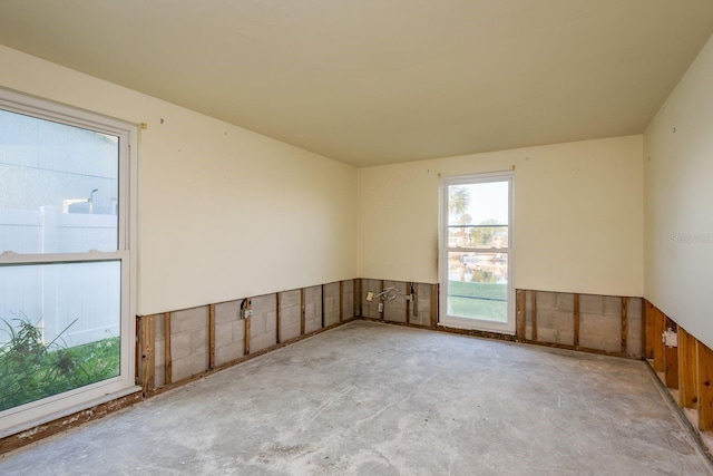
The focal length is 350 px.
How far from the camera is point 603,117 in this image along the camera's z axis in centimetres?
343

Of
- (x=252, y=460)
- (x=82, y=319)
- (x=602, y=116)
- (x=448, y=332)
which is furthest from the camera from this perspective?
(x=448, y=332)

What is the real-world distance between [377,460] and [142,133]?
10.1 feet

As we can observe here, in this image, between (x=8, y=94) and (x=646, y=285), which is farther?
(x=646, y=285)

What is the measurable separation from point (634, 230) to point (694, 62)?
7.24 feet

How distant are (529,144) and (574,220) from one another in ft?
3.57

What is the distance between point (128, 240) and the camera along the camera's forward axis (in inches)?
114

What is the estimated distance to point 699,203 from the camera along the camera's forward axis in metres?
2.29

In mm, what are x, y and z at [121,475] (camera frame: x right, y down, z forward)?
(-1325, 1340, 1973)

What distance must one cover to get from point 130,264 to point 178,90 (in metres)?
1.49

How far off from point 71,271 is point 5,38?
1548 millimetres

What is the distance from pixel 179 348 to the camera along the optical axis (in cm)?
321

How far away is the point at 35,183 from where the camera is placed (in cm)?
244

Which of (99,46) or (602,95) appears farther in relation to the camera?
(602,95)

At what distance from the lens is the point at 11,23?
1.99 m

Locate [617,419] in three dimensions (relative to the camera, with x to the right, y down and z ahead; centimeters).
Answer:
(194, 135, 260)

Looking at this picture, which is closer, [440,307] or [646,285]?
[646,285]

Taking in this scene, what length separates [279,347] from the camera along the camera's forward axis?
14.0ft

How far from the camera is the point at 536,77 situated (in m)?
2.60

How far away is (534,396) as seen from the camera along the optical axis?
9.81 feet

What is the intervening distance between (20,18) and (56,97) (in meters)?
0.62

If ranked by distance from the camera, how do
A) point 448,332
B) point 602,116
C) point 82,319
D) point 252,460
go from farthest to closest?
point 448,332 > point 602,116 > point 82,319 > point 252,460

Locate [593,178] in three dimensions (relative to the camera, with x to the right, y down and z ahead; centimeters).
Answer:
(284, -71, 419)
